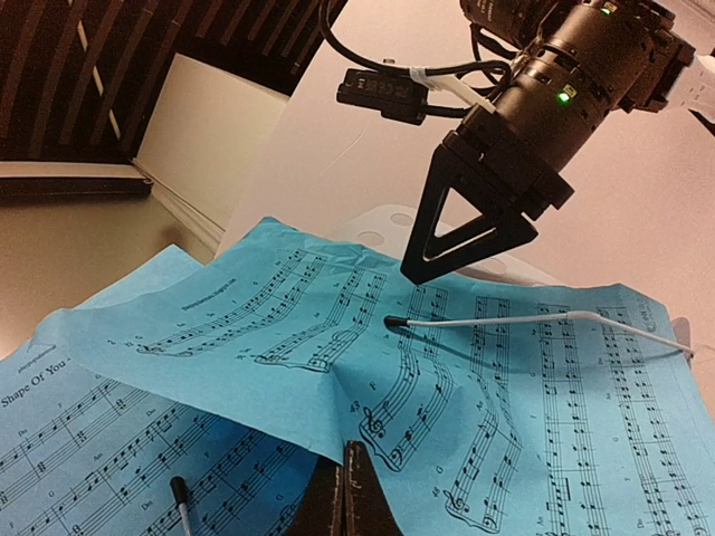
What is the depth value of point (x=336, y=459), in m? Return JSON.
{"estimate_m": 0.081}
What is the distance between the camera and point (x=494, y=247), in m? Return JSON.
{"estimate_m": 0.186}
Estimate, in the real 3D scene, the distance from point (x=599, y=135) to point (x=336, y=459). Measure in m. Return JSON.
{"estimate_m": 0.528}
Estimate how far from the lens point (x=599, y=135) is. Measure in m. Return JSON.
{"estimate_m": 0.417}
